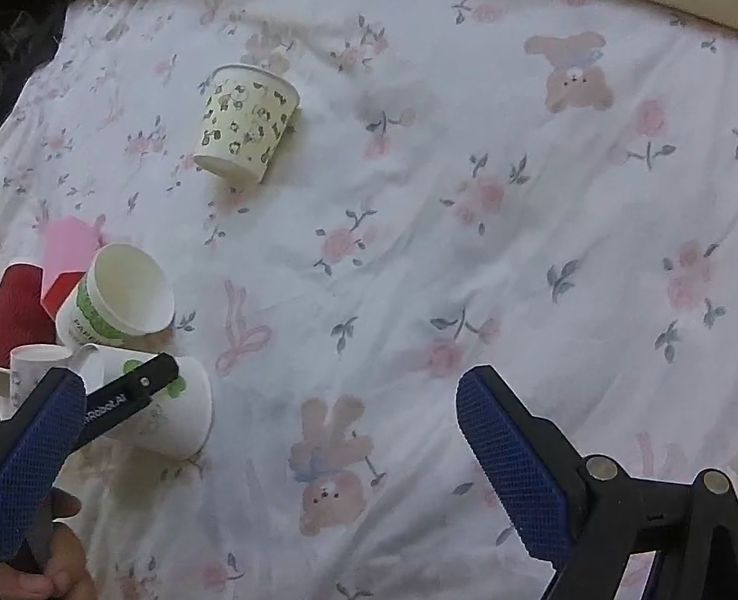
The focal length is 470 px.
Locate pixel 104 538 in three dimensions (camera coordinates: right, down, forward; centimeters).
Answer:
(-19.2, 19.5, 28.8)

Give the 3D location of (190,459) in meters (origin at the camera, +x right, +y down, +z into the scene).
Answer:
(-0.116, 0.113, 0.290)

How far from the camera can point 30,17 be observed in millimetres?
751

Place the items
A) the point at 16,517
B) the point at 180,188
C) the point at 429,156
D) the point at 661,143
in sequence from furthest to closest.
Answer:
the point at 180,188, the point at 429,156, the point at 661,143, the point at 16,517

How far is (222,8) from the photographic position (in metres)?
0.423

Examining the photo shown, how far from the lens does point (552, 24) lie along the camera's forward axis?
24.9 centimetres

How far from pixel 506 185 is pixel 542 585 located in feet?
0.685

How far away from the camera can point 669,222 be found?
201 millimetres

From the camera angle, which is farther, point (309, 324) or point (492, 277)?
point (309, 324)

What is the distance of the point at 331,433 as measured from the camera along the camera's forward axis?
0.841 feet

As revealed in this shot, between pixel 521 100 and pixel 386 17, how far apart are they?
13.5 centimetres

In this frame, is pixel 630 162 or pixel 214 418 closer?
pixel 630 162

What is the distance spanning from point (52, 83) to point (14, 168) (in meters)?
0.163

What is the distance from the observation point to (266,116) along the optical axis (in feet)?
0.994

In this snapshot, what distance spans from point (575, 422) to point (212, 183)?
311 millimetres

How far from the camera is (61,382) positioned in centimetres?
9.1

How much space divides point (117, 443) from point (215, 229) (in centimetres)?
18.9

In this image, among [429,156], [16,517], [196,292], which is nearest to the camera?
[16,517]

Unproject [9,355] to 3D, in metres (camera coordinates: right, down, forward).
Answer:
(-0.301, 0.058, 0.312)

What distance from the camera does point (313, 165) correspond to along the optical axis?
0.318 metres

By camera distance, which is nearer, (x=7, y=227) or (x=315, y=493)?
(x=315, y=493)

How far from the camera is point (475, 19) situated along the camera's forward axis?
27.7 cm

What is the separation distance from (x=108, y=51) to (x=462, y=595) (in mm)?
706
